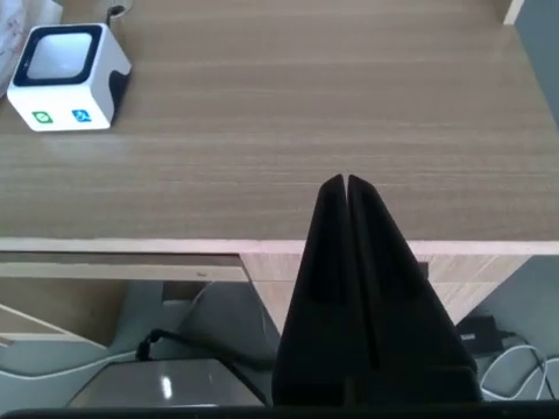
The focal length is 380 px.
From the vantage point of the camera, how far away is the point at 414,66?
48.7cm

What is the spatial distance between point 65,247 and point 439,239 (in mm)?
384

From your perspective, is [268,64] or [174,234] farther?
[268,64]

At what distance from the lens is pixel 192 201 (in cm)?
41.1

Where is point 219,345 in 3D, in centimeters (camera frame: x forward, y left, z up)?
(101.7, 15.6, -35.7)

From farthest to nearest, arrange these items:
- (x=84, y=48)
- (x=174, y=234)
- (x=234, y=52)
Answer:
(x=234, y=52)
(x=84, y=48)
(x=174, y=234)

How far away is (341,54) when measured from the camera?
1.677ft

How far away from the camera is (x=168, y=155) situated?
0.446 meters

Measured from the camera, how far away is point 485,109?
0.441m

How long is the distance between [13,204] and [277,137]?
0.294 metres

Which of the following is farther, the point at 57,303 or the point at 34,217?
the point at 57,303

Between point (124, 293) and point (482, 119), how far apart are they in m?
1.067

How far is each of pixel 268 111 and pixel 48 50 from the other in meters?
0.261

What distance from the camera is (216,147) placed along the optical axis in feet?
1.463

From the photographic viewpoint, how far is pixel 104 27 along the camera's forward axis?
46.7 centimetres

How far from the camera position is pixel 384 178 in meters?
0.405

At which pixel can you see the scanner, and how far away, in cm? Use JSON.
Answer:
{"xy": [65, 79], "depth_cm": 43.5}

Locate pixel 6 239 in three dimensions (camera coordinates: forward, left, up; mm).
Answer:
(410, 278, -30)
